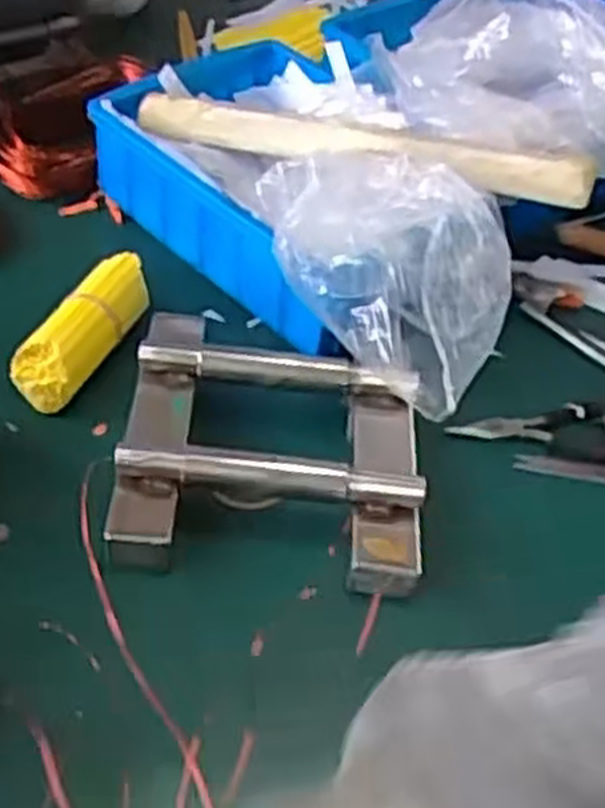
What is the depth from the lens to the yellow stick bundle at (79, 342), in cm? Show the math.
Edge pixels: (141, 261), (18, 392)
Real size across the view ≈ 12.4 cm
Size in the image = √((141 - 18)² + (392 - 261)²) = 180 px
Focal length ≈ 990 px
Depth = focal length × real size / size in the image = 990 × 12.4 / 180 = 68.2 cm
